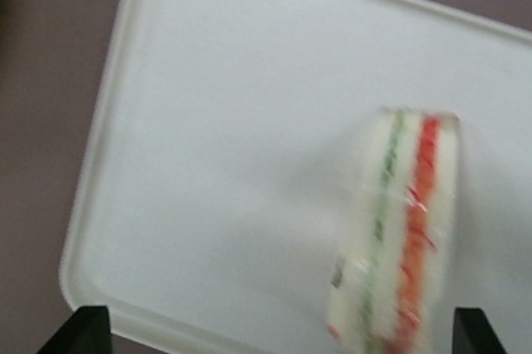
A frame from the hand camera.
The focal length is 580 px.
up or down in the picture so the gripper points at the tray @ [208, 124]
up

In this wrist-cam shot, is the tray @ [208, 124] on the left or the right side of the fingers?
left

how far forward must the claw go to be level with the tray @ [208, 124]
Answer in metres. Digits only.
0.209

